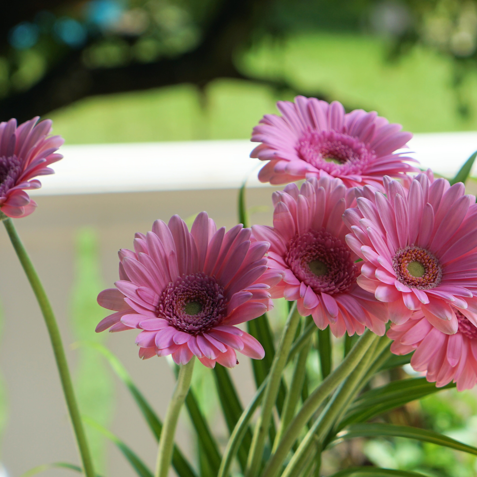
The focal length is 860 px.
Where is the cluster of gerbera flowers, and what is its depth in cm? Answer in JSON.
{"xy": [330, 250], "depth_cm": 44.0}
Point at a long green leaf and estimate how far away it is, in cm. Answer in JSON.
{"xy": [413, 393], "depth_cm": 53.8}
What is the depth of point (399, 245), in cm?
43.0
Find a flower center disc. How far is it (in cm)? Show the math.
Position in the image: (322, 262)
Endpoints: (290, 241), (354, 282)
Apparent size = √((354 − 290)² + (282 − 241)²) = 76 px
True size ≈ 3.9 cm
Distance from the camera = focal length × true size / apparent size = 860 × 3.9 / 76 = 44.1 cm
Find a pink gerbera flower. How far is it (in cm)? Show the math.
Position in the image: (192, 291)
Endpoints: (99, 303), (279, 279)
Apparent size = √((279 − 99)² + (303 − 279)²) = 182 px
True size ≈ 8.9 cm
Distance from the camera = focal length × true size / apparent size = 860 × 8.9 / 182 = 42.1 cm
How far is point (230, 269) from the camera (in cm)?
42.8
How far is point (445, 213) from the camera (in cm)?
43.3
